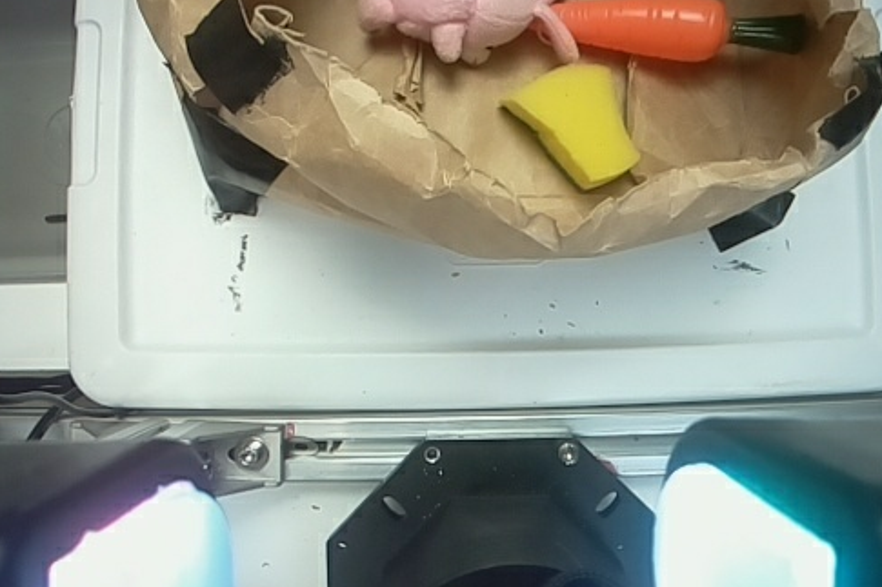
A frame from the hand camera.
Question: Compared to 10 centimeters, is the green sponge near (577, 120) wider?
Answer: no

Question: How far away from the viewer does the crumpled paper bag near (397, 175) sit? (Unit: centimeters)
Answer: around 16.5 centimeters

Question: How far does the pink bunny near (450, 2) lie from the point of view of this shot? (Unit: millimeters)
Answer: around 254 millimeters

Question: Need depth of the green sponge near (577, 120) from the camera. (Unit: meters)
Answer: around 0.263 meters

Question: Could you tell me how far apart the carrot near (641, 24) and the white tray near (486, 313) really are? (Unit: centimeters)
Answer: around 14.8 centimeters

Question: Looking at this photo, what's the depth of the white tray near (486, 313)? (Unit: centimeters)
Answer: around 28.2 centimeters

